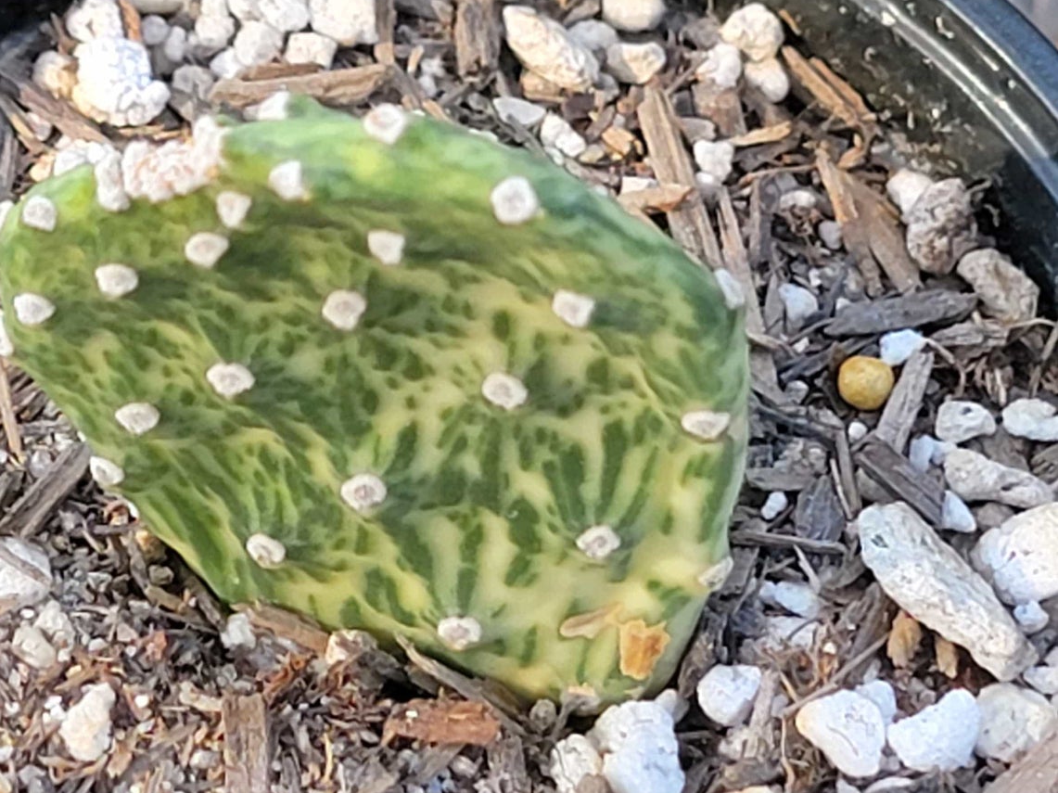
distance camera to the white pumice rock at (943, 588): 203 mm
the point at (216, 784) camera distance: 204 mm
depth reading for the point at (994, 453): 217 mm
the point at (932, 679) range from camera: 207 mm
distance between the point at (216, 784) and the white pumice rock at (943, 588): 52 mm
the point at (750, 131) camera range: 234 mm
